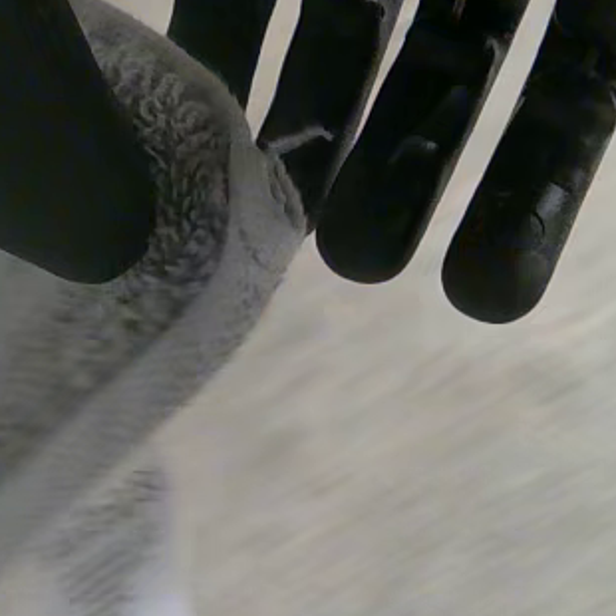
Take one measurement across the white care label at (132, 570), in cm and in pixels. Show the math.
True size ≈ 9.1 cm
Opposite edges: (48, 585), (179, 562)
Size in pixels = √((179 - 48)² + (585 - 562)²) = 133 px
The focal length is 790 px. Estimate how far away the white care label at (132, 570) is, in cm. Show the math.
Distance = focal length × true size / size in pixels = 790 × 9.1 / 133 = 54.1 cm
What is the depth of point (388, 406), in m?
0.559
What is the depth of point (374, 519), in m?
0.532
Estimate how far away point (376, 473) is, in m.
0.543
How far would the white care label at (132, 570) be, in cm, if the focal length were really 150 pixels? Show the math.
Distance = focal length × true size / size in pixels = 150 × 9.1 / 133 = 10.3 cm
